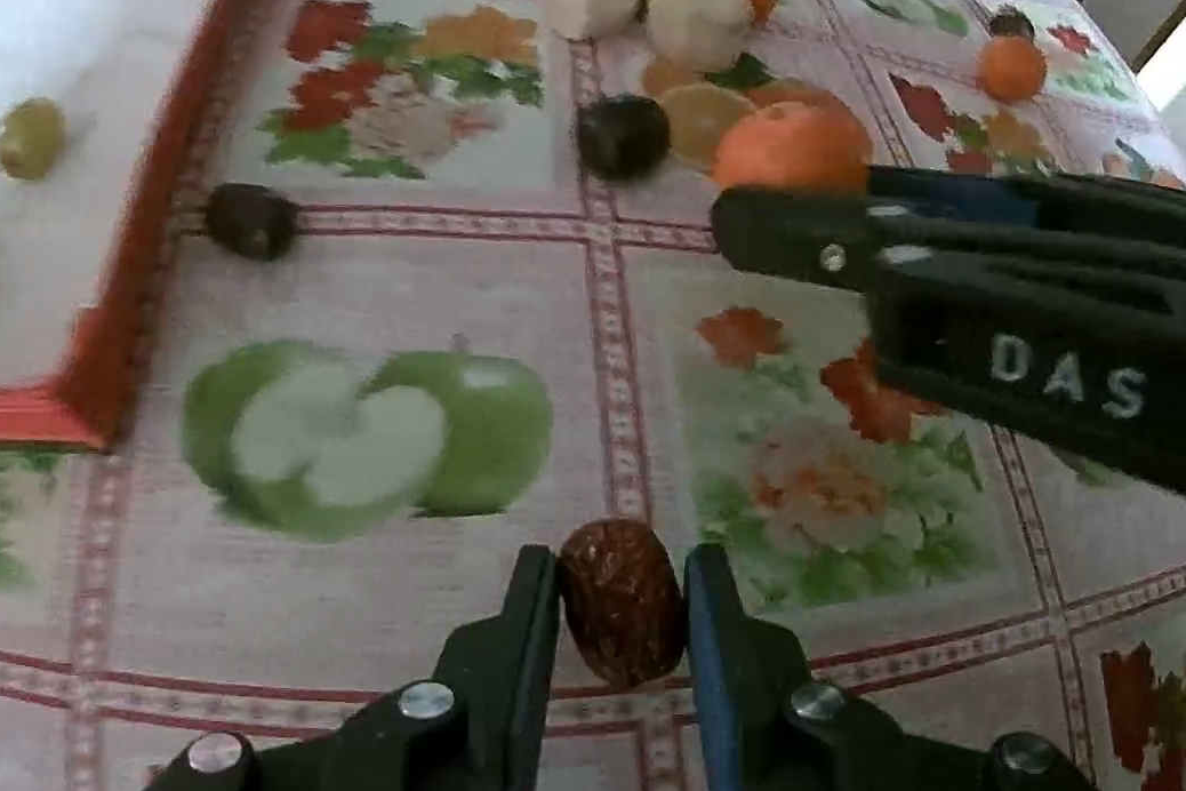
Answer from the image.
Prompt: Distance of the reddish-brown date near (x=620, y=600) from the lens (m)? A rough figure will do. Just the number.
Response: 0.11

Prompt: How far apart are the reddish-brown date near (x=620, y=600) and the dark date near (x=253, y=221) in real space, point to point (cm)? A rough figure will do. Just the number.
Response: 13

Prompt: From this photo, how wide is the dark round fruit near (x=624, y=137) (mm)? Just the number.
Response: 27

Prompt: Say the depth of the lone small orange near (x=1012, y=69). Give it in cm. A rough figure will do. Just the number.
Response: 27

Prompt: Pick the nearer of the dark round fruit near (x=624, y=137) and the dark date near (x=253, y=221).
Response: dark date

